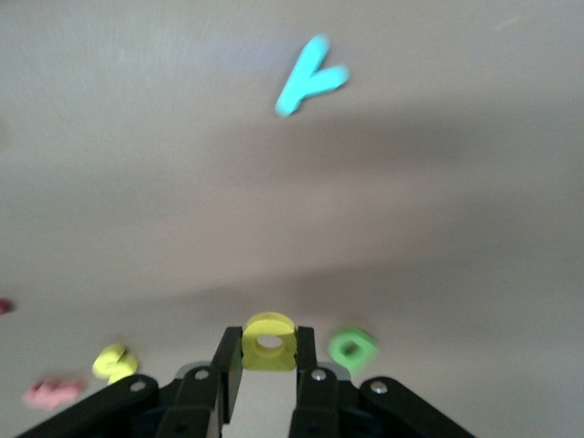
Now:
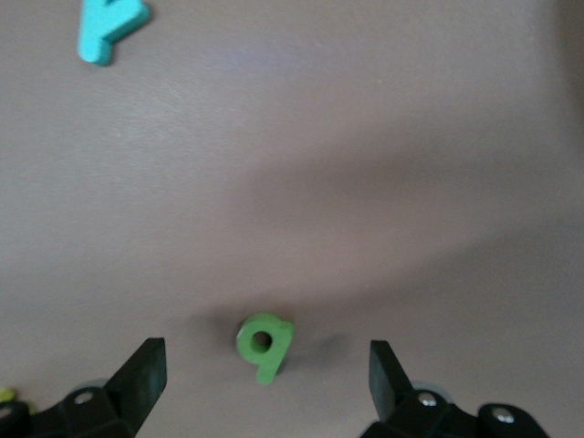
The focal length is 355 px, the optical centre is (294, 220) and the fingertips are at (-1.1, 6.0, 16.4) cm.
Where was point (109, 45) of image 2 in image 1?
[300, 102]
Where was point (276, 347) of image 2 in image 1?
[363, 353]
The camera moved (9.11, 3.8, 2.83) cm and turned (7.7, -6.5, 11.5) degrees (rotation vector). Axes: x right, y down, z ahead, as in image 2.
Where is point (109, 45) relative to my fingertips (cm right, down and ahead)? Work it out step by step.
In image 1: (300, 102)
Lens distortion: small
Corrected for the turn = (300, 102) rotated by (-7.7, 6.5, -11.5) degrees = (321, 149)
Disparity in x = 321 - 109 = 212 px
Pixels from centre = 321 - 294 = 27 px
Depth = (focal length × move right - pixels from centre × move ahead) / disparity = (355 × 9.11 - 27 × 2.83) / 212 = (3234.05 - 76.41) / 212 = 3157.64 / 212 = 14.9 cm
Right of the camera ≈ -7.9 cm
Down from the camera ≈ -7.5 cm
From the fingertips = (right, down, depth) - fingertips = (-7.9, -7.5, 14.9) - (-1.1, 6.0, 16.4) = (-6.8, -13.5, -1.5) cm
Would closing now pinch that exact spot? no
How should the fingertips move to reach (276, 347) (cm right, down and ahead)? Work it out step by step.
In image 1: (363, 353)
Lens distortion: small
Corrected for the turn = (363, 353) rotated by (-7.7, 6.5, -11.5) degrees = (444, 393)
Disparity in x = 444 - 276 = 168 px
Pixels from centre = 444 - 294 = 150 px
Depth = (focal length × move right - pixels from centre × move ahead) / disparity = (355 × 9.11 - 150 × 2.83) / 168 = (3234.05 - 424.5) / 168 = 2809.55 / 168 = 16.7 cm
Right of the camera = (x - centre x) × depth / focal length = (276 - 294) × 16.7 / 355 = -0.8 cm
Down from the camera = (y - centre y) × depth / focal length = (347 - 220) × 16.7 / 355 = 6.0 cm
From the fingertips = (right, down, depth) - fingertips = (-0.8, 6.0, 16.7) - (-1.1, 6.0, 16.4) = (0.3, 0.0, 0.3) cm
Would closing now pinch that exact spot? yes
